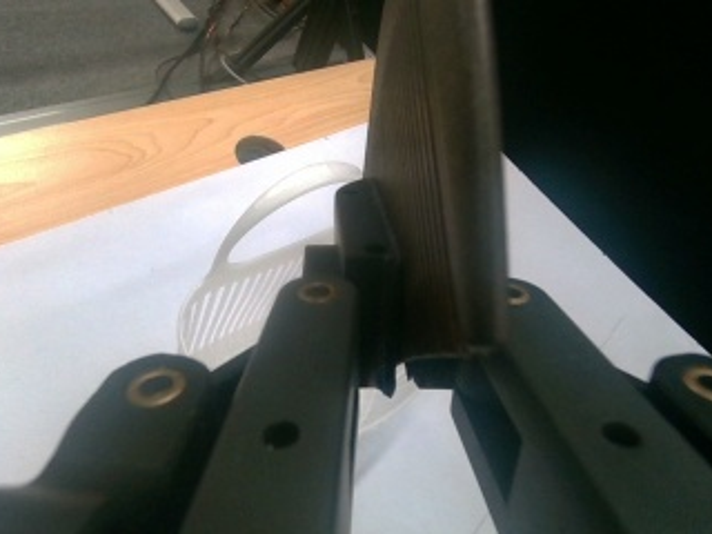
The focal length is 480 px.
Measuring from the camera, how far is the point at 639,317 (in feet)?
1.549

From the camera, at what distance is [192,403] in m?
0.061

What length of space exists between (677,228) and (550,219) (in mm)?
153

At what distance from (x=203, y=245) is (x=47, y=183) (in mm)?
115

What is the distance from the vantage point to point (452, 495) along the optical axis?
0.969ft

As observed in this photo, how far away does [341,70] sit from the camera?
21.12 inches

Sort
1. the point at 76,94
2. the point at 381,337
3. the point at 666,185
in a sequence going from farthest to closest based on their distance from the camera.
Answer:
the point at 76,94 → the point at 666,185 → the point at 381,337

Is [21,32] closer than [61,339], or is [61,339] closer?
[61,339]

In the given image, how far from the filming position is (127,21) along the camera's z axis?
1400 mm

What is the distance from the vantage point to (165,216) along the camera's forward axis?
1.066 feet

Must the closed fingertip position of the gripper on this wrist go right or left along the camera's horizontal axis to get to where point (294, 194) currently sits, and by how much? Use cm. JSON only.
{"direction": "left", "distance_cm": 2.9}

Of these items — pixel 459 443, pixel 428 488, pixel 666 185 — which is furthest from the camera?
pixel 666 185

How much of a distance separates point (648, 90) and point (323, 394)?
0.563m

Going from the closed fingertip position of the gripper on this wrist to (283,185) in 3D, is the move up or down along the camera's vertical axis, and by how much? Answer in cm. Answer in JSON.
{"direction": "up", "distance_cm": 2.7}

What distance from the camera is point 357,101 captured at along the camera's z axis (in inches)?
20.30

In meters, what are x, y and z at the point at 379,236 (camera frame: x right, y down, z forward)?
(0.005, -0.006, 0.096)

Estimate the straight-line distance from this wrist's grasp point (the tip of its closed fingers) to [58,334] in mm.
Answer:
227

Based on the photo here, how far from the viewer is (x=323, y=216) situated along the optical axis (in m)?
0.381

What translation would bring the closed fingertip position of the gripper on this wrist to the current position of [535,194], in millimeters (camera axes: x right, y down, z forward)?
(188, -73, 411)

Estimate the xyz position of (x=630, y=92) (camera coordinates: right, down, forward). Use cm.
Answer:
(28.6, -18.2, 50.1)

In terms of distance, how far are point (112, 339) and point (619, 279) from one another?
1.530 feet

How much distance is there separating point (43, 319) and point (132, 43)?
1.364 meters

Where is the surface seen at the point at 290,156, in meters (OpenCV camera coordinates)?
(-0.055, -0.092, 0.403)

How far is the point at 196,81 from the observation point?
1.323m

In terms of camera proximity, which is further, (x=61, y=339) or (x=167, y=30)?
(x=167, y=30)

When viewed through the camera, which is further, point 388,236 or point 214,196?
point 214,196

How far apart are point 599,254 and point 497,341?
494 millimetres
